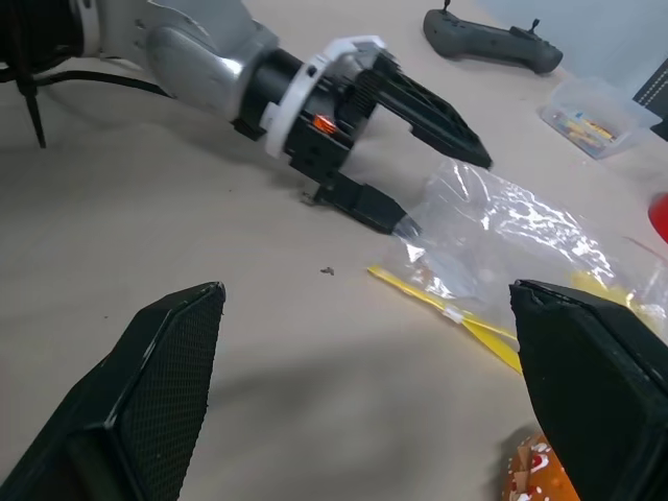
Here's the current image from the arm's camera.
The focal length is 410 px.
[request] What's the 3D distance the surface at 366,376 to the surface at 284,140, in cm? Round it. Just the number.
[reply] 14
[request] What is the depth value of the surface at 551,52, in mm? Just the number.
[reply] 570
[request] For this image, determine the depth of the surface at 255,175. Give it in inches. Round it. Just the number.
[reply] 11
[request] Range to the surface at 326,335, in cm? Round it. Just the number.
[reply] 22
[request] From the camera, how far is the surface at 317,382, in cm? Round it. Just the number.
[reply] 20
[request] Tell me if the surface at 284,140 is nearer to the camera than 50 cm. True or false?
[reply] true
